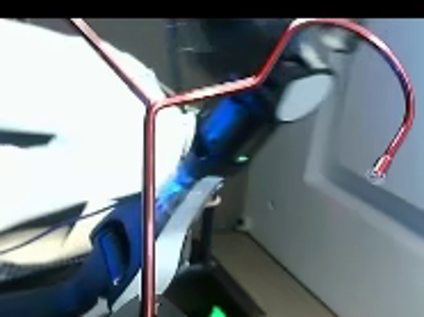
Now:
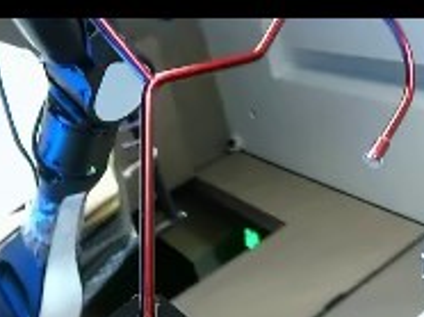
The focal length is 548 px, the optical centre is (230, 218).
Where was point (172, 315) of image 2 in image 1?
on the gripper
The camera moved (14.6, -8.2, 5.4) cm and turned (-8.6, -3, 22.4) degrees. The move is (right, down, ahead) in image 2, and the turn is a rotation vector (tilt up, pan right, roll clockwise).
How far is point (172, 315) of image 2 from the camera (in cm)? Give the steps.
In image 1: it moves with the camera, so can't triangulate
Estimated depth ≈ 14.5 cm
